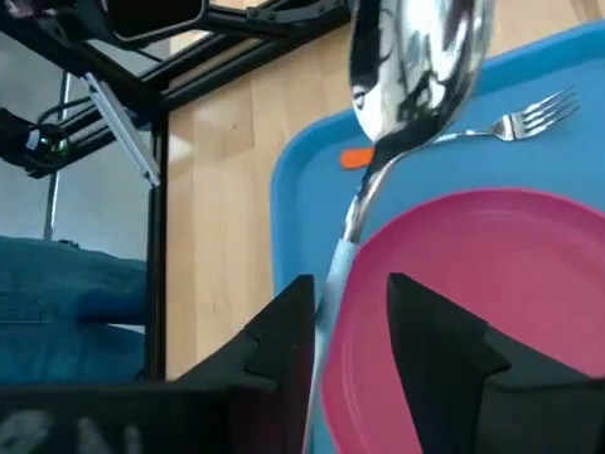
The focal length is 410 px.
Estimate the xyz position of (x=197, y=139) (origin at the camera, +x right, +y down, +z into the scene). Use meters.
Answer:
(-0.137, -0.114, 0.540)

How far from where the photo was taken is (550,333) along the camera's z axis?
0.27 m

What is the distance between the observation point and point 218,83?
1.775 feet

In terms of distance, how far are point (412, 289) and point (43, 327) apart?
0.88 metres

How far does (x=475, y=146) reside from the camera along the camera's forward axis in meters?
0.34

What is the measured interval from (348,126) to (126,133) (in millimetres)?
278

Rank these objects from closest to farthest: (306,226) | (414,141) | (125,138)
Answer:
(414,141) < (306,226) < (125,138)

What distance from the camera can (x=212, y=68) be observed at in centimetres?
54.1

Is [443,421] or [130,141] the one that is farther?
[130,141]

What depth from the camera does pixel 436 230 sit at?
32.3cm

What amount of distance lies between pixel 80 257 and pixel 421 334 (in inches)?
37.84

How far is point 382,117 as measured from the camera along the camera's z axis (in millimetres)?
97

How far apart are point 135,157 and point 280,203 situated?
22.6 centimetres

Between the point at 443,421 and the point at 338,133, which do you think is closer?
the point at 443,421

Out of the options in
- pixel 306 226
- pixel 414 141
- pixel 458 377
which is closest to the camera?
pixel 458 377

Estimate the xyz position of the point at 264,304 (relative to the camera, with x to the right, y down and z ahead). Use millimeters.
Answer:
(-38, 77, 411)

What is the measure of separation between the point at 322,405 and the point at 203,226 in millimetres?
258

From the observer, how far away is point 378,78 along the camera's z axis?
0.10m

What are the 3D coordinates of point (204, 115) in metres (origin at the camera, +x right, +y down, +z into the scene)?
(-0.129, -0.147, 0.545)

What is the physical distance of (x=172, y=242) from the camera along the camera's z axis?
20.02 inches

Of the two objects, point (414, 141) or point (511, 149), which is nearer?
point (414, 141)

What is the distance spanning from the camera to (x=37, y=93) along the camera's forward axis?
8.052ft

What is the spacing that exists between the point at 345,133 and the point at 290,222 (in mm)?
106
